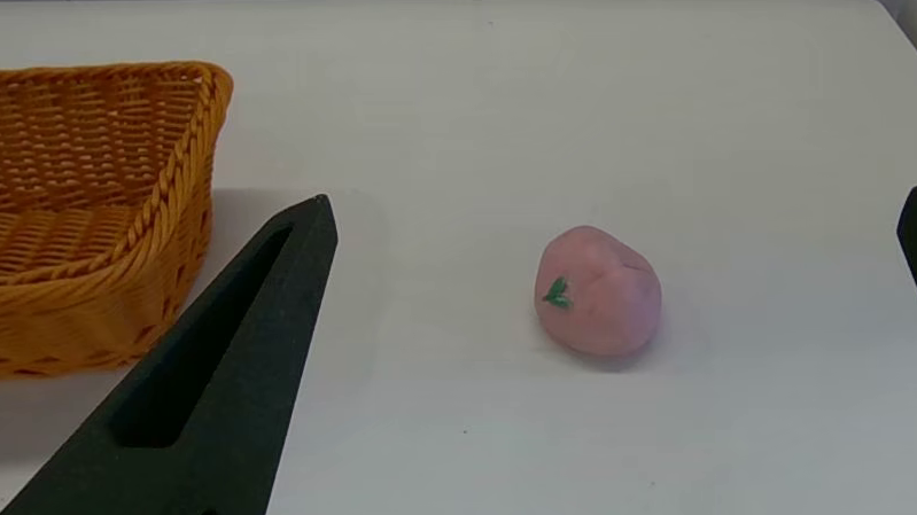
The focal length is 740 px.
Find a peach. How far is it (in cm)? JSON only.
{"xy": [599, 291], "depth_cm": 30.7}
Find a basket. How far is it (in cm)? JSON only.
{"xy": [8, 208], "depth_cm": 41.6}
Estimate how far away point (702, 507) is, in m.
0.27
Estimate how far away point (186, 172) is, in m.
0.33
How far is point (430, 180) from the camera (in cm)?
44.2
